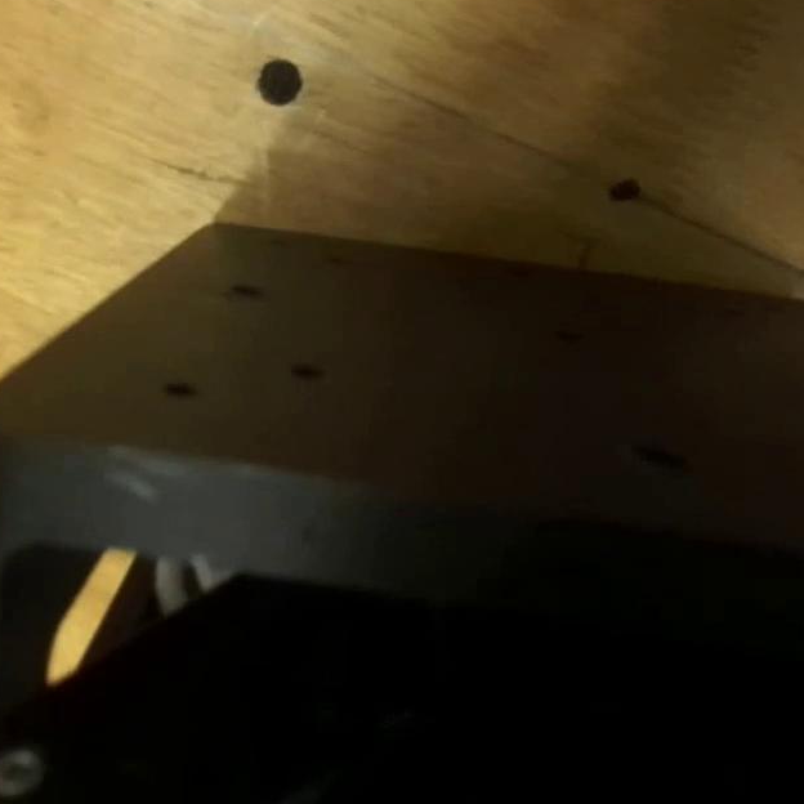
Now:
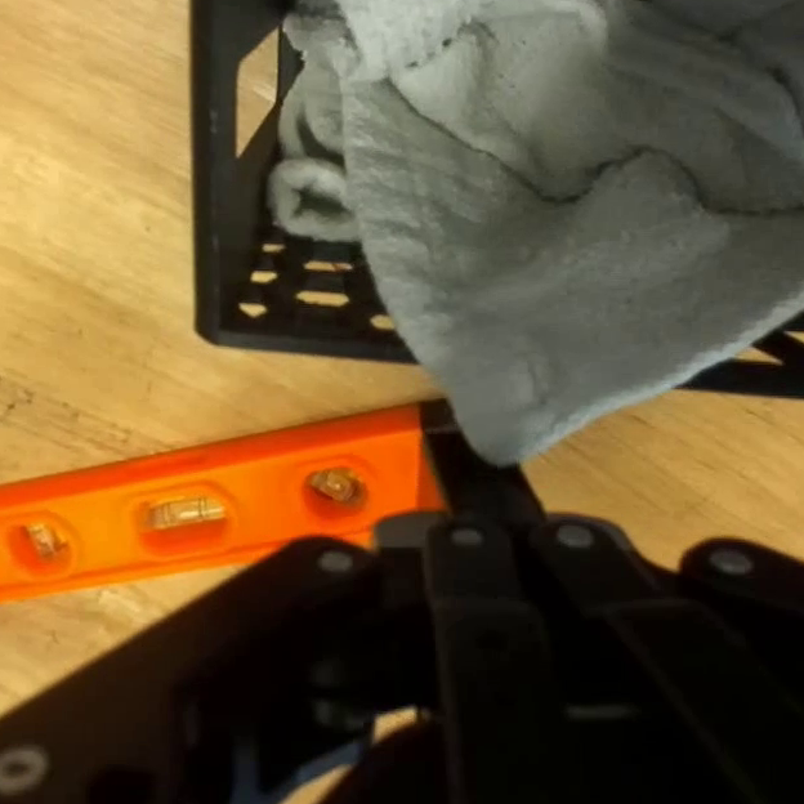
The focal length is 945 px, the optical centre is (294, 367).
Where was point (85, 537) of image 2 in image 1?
out of view
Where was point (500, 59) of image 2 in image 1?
hidden
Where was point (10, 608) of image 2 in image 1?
out of view
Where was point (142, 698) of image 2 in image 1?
on the gripper
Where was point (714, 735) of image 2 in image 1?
on the gripper
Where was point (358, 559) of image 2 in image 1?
on the gripper
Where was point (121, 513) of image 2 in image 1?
out of view
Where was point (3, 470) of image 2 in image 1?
out of view
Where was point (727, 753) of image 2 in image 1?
on the gripper
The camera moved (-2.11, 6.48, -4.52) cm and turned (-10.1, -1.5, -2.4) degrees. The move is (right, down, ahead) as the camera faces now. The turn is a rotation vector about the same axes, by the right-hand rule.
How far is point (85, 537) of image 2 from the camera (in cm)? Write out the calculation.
Same point in image 1: out of view, so can't triangulate
Estimated depth ≈ 33.8 cm
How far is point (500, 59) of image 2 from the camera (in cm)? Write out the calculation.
Same point in image 1: hidden, so can't triangulate
Estimated depth ≈ 20.1 cm
